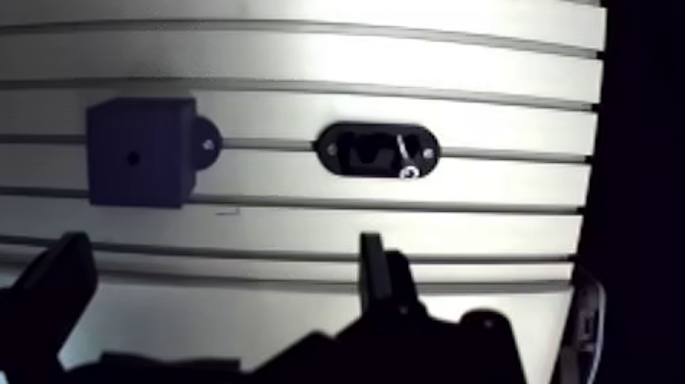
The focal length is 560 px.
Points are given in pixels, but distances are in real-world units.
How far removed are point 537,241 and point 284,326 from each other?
0.251 meters

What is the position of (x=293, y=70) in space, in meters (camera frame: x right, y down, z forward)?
(-0.040, -0.100, 0.447)

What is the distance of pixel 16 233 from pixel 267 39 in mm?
302

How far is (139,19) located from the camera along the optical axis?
16.68 inches

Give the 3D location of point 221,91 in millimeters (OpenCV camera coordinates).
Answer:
(-100, -83, 447)

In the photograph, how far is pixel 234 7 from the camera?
429 mm

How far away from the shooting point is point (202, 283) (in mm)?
487

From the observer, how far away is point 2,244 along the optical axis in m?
0.466

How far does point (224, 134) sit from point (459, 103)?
0.202 m

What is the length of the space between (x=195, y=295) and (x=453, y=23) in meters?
0.329

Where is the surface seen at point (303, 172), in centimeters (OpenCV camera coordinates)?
(-3.3, -1.7, 47.1)

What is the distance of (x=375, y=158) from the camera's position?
1.432 feet

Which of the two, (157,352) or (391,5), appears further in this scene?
(157,352)

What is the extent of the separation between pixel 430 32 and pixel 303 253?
8.79 inches

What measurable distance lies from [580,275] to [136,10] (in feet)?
1.600

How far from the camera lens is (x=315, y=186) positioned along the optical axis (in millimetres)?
475

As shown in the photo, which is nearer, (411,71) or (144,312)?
(411,71)

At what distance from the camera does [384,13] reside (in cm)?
44.0

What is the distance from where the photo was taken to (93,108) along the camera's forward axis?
0.378 meters

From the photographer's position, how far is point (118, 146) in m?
0.383
